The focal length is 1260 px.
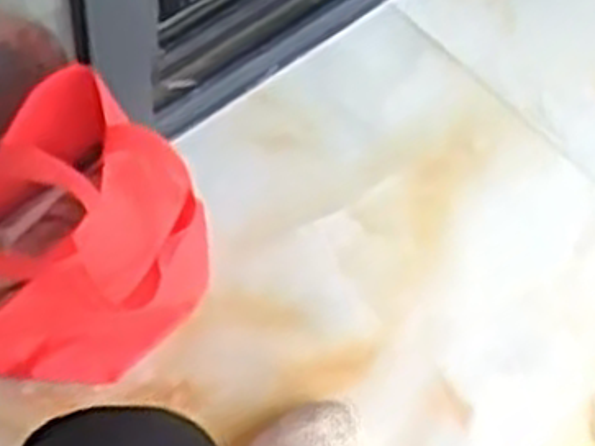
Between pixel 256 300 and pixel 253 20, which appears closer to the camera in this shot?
pixel 256 300

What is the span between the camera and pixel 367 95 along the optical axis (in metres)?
1.110

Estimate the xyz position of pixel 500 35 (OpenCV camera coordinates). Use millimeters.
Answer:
(185, -171, 1162)

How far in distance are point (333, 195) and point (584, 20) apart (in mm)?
314

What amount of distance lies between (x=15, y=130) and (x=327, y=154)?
30.2 centimetres

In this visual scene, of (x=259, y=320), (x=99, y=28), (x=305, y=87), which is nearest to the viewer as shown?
(x=99, y=28)

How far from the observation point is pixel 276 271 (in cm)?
102.1

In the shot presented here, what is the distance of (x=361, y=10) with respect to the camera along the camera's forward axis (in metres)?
1.155

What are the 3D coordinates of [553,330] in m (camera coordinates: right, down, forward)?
(0.204, 0.086, 1.013)

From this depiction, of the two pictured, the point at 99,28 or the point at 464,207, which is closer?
the point at 99,28

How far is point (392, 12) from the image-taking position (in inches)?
45.57

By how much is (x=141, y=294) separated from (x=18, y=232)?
9.7 centimetres

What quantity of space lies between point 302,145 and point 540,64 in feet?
0.788

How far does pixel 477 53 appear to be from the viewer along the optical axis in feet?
3.764

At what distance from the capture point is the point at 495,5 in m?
1.184

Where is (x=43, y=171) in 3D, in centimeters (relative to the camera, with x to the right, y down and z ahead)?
(-17.0, -3.5, 84.4)

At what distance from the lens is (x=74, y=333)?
936 mm

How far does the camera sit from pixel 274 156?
1.056 m

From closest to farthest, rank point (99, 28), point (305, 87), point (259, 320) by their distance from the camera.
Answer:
point (99, 28), point (259, 320), point (305, 87)

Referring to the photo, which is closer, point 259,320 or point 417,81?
point 259,320

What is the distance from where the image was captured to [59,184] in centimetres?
84.5

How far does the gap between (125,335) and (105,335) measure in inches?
0.59

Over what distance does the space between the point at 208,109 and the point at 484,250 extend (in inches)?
10.26
